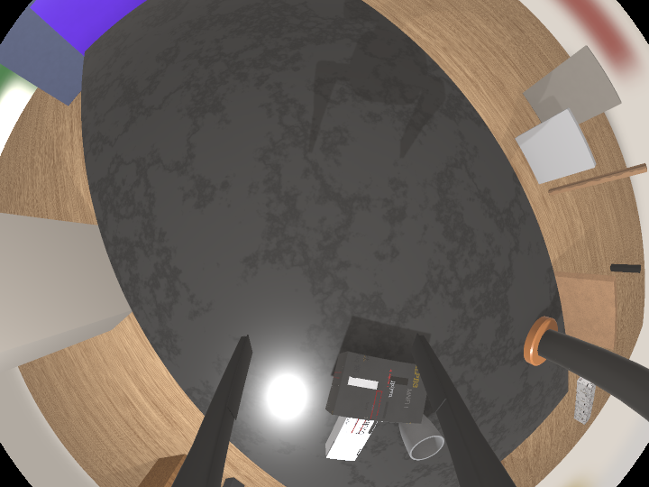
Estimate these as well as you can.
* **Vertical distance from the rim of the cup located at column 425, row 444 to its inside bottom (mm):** 62 millimeters
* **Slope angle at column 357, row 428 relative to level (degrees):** 0 degrees
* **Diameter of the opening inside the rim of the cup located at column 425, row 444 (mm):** 44 millimeters
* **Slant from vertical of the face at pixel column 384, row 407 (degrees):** 60 degrees
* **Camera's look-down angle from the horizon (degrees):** 87 degrees
